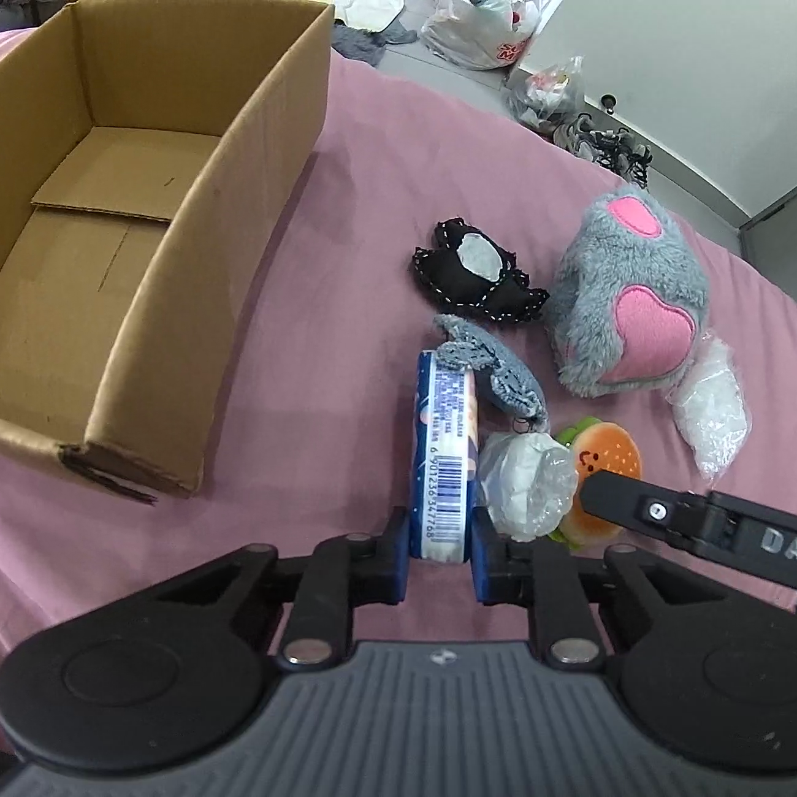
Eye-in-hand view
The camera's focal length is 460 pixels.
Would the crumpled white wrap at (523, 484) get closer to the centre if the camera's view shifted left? no
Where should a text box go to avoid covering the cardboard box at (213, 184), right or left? right
